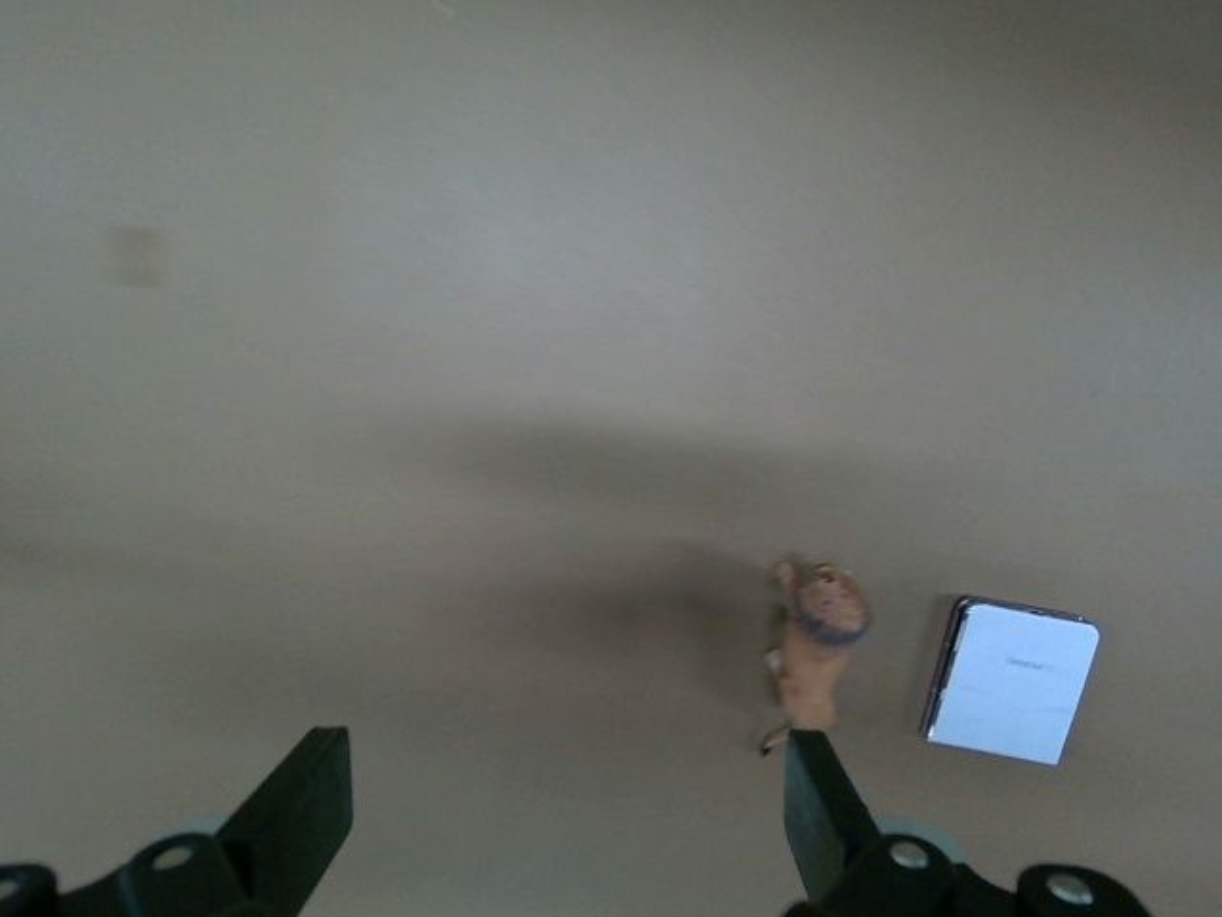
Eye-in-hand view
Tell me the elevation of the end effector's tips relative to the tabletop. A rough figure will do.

around 9 inches

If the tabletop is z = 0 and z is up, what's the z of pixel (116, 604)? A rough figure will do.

around 0 inches

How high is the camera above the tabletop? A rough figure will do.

around 15 inches

